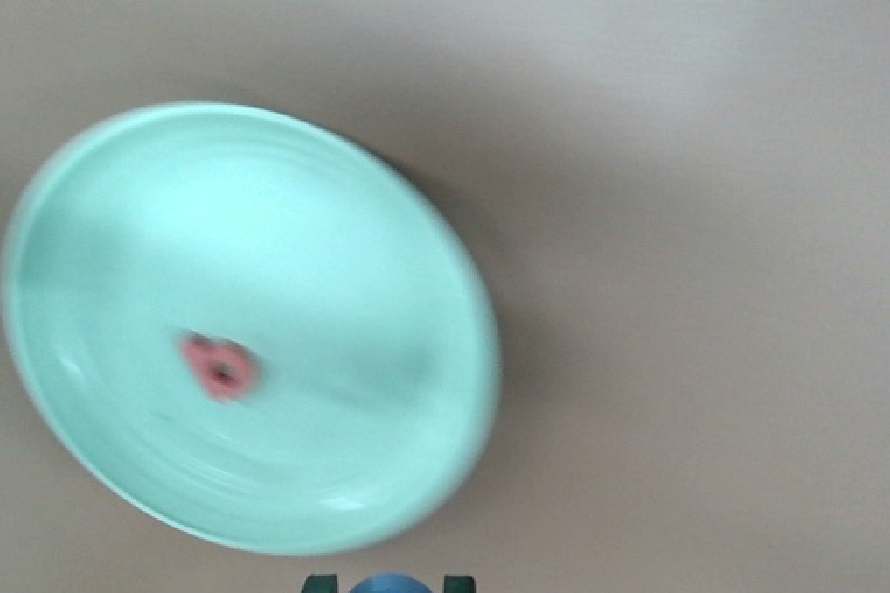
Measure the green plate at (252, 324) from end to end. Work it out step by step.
Physical span ≈ 21.2 cm
Edges: (6, 247), (493, 409)
Span in pixels = √((493 - 6)² + (409 - 247)²) = 513 px
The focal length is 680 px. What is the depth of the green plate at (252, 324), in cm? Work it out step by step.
Distance = focal length · physical span / span in pixels = 680 · 21.2 / 513 = 28.1 cm
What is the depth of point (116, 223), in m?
0.28
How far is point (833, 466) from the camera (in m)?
0.30
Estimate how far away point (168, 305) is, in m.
0.29
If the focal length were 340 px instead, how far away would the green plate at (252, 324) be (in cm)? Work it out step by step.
Distance = focal length · physical span / span in pixels = 340 · 21.2 / 513 = 14.1 cm
